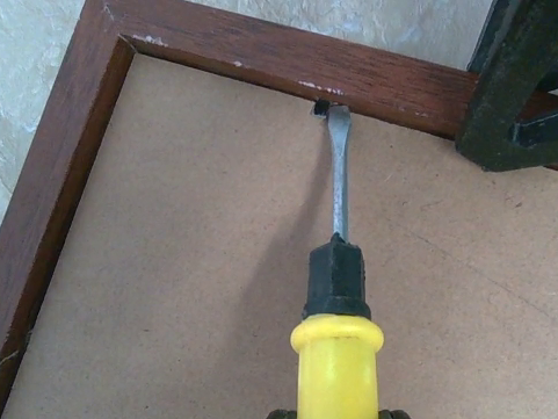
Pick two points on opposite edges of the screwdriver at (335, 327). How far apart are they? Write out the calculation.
Actual size ≈ 1.7 cm
Edge pixels: (296, 327), (378, 327)
Apparent size = 378 - 296 = 82 px
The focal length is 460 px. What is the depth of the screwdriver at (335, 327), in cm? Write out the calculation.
Distance = focal length × actual size / apparent size = 460 × 1.7 / 82 = 9.5 cm
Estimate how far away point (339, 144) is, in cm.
12.5
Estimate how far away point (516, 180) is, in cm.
12.2
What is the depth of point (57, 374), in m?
0.137
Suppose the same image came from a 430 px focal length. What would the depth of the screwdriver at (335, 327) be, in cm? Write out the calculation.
Distance = focal length × actual size / apparent size = 430 × 1.7 / 82 = 8.9 cm
